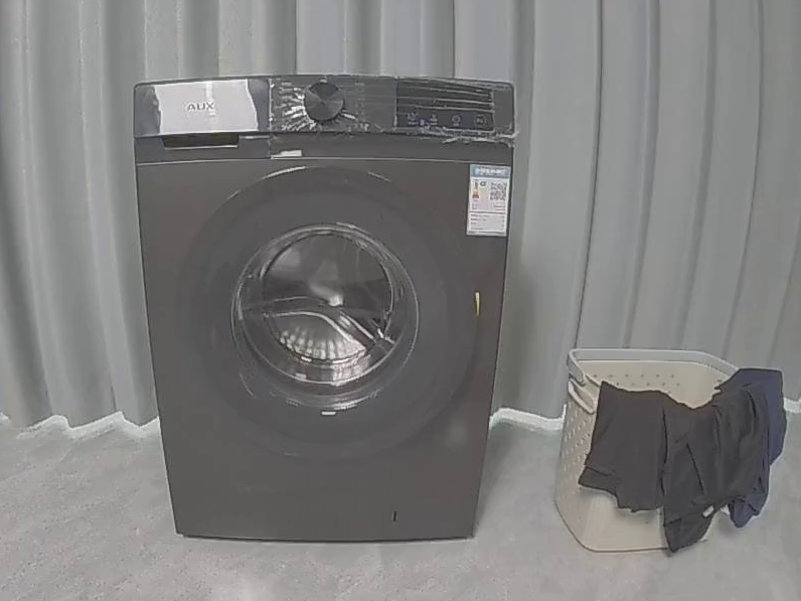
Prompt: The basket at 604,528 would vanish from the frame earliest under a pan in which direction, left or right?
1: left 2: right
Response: 1

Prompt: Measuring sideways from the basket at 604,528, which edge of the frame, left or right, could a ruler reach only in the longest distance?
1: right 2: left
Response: 2

